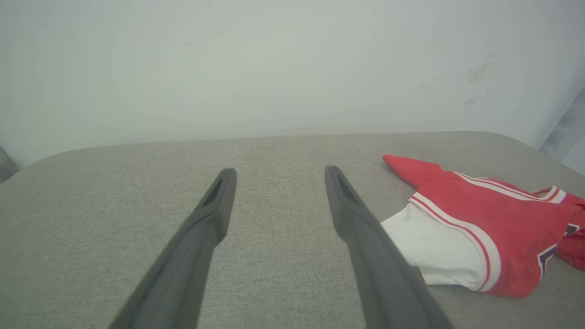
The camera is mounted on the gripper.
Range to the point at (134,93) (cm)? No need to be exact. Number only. 54
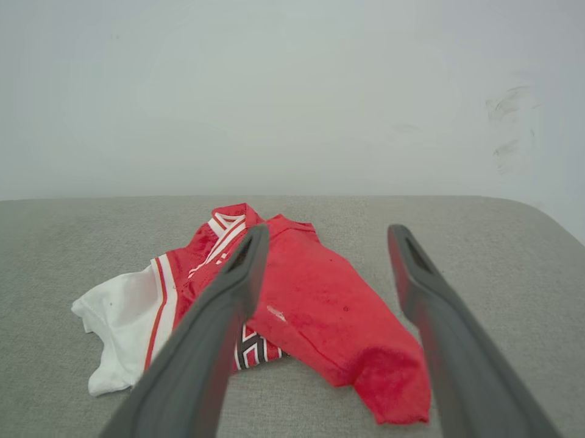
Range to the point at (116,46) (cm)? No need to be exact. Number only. 58
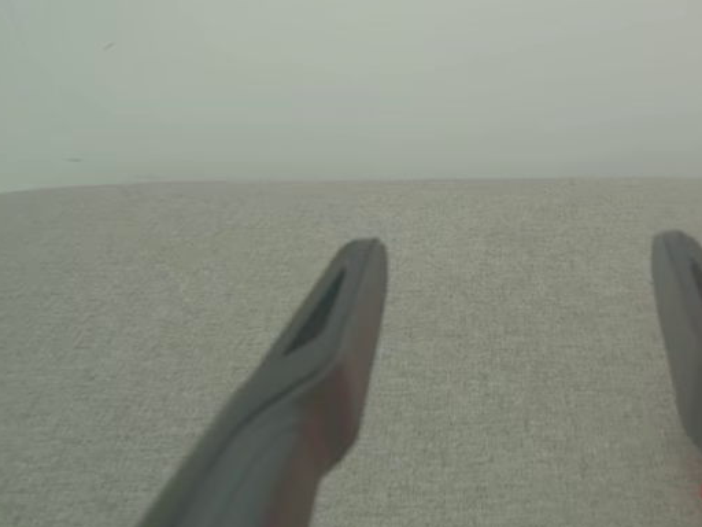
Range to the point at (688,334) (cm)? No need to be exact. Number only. 8
